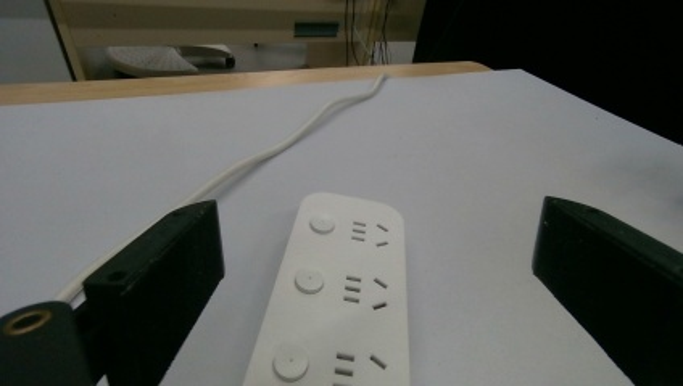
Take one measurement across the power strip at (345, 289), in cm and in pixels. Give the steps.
Real size ≈ 6.7 cm
Edge pixels: (273, 289), (405, 289)
Size in pixels = 405 - 273 = 132 px
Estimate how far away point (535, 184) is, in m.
0.340
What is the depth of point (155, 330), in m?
0.068
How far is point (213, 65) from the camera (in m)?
1.857
